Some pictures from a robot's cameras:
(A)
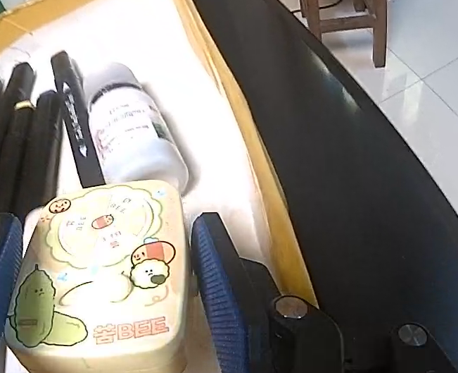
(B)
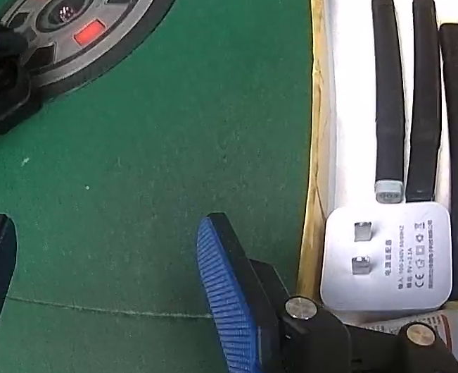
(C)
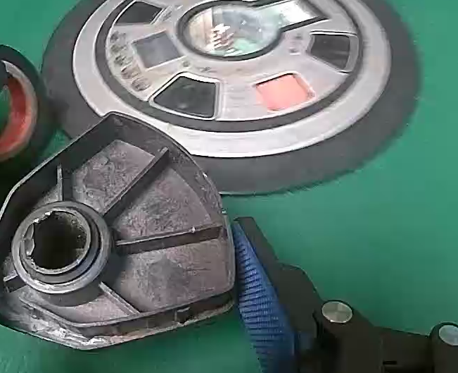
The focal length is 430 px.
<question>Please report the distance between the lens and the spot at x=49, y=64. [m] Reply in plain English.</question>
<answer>The z-distance from the camera to the spot at x=49, y=64 is 0.244 meters.</answer>
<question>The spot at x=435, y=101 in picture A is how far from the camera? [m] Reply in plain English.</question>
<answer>The distance from the camera to the spot at x=435, y=101 in picture A is 1.158 meters.</answer>
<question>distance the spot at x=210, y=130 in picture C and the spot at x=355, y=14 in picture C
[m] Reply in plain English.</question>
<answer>The real-world distance between the spot at x=210, y=130 in picture C and the spot at x=355, y=14 in picture C is approximately 0.140 meters.</answer>
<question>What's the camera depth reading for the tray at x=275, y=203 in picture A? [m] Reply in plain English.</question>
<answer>In camera coordinates, the tray at x=275, y=203 in picture A has a depth of 0.129 meters.</answer>
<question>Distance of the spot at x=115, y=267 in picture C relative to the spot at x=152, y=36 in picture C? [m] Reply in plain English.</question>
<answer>As the crow flies, the spot at x=152, y=36 in picture C to the spot at x=115, y=267 in picture C is 0.187 meters.</answer>
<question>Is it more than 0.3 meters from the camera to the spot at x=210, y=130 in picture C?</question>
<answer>nope</answer>
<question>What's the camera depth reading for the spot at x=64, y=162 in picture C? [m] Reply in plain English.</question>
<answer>From where the picture was taken, the spot at x=64, y=162 in picture C is about 0.119 meters away.</answer>
